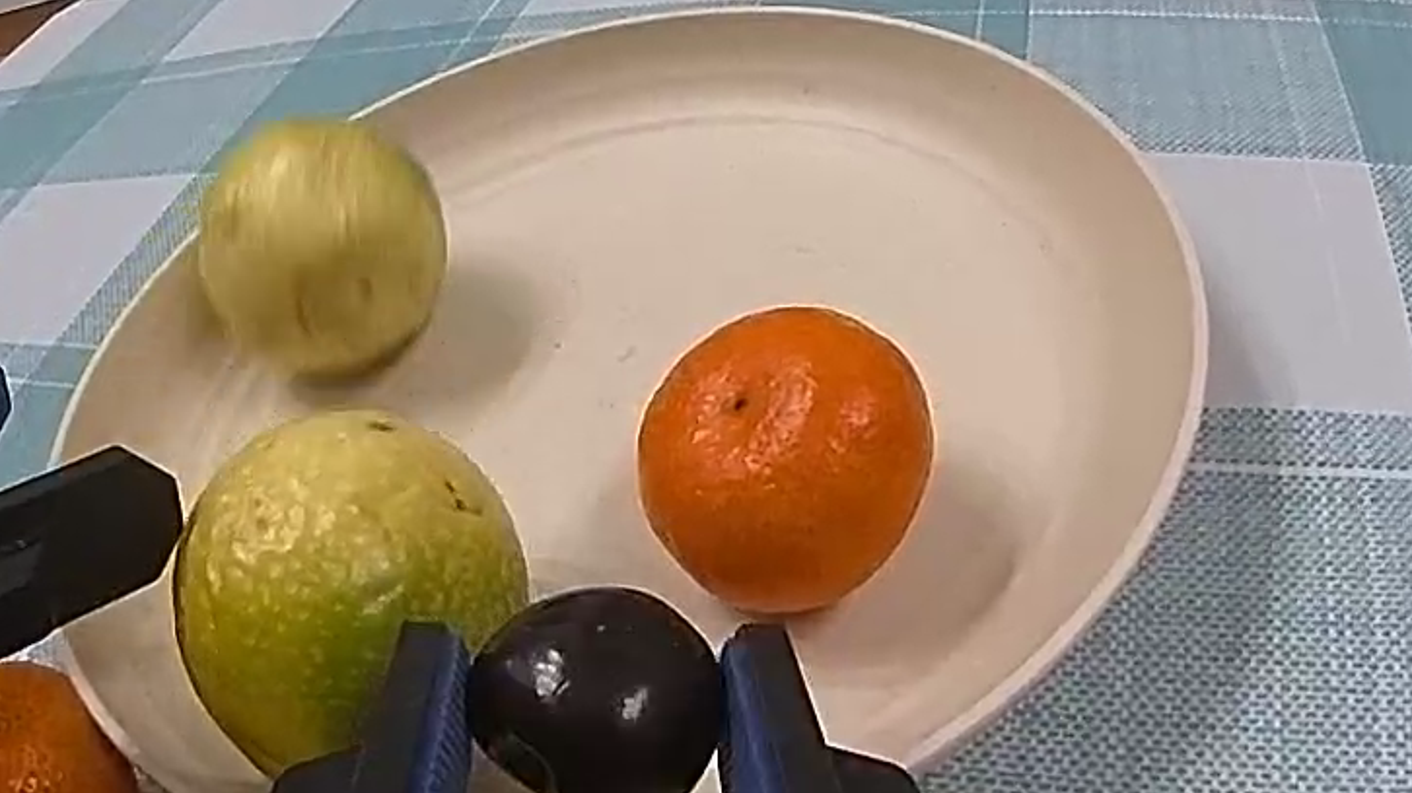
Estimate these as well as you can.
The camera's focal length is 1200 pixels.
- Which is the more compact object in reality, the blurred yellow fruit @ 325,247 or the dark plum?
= dark plum
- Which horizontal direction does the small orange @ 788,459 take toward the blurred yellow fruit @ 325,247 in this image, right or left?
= left
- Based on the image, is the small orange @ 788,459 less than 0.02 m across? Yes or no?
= No.
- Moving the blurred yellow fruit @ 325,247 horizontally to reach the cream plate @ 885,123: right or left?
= right
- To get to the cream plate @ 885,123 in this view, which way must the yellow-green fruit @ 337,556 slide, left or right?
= right
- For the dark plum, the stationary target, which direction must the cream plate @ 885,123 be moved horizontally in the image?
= left
